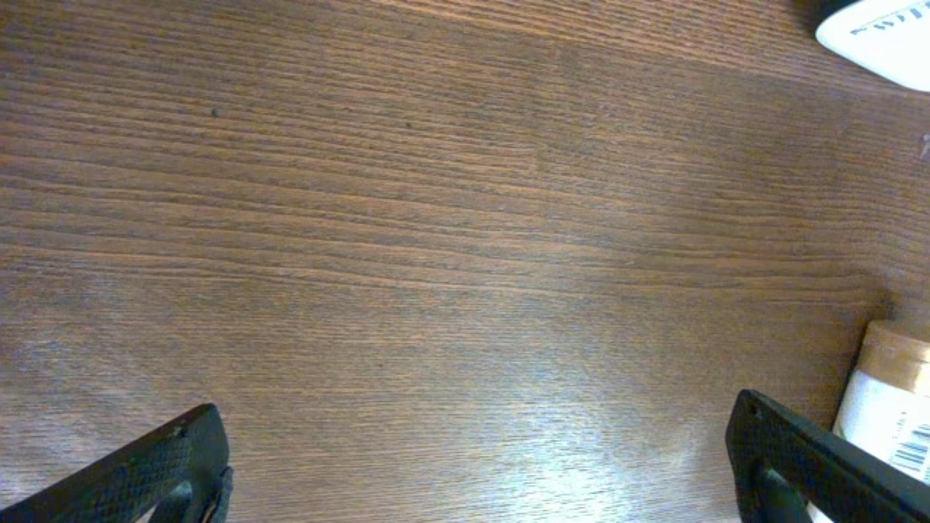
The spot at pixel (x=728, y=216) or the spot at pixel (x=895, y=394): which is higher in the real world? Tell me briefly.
It's the spot at pixel (x=895, y=394).

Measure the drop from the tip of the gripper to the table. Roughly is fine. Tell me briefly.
I'd estimate 103 mm.

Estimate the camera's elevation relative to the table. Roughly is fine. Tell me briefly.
It's 187 mm up.

